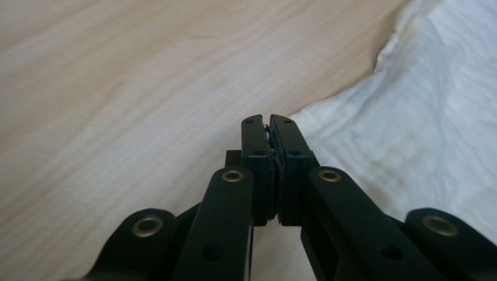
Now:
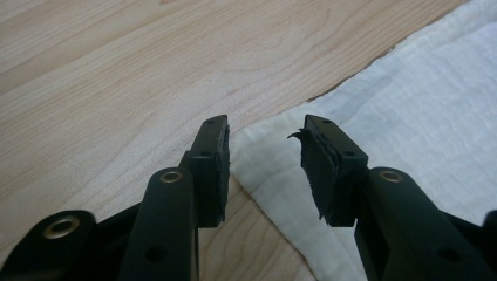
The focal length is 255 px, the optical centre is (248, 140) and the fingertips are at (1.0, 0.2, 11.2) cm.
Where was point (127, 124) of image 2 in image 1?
[95, 92]
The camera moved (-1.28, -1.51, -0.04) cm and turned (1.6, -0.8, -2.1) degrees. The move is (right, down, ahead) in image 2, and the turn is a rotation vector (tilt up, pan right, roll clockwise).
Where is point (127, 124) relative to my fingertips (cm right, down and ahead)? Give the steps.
In image 1: (95, 92)
Lens distortion: small
Without the rotation = (95, 92) rotated by (-1.6, 0.8, 2.1) degrees = (102, 94)
Parallax in y = 94 − 124 = -30 px
Pixels from centre = 94 − 140 = -46 px
Depth = (focal length × move down − pixels from centre × move ahead) ÷ parallax = (255 × (-1.51) − (-46) × (-0.04)) ÷ (-30) = (-385.05 − 1.84) ÷ (-30) = -386.89 ÷ (-30) = 12.9 cm
Right of the camera = (x − centre x) × depth ÷ focal length = (127 − 248) × 12.9 ÷ 255 = -6.1 cm
Down from the camera = (y − centre y) × depth ÷ focal length = (124 − 140) × 12.9 ÷ 255 = -0.8 cm
From the fingertips = (right, down, depth) − fingertips = (-6.1, -0.8, 12.9) − (1.0, 0.2, 11.2) = (-7.1, -1.0, 1.7) cm
Would closing now pinch that exact spot? no
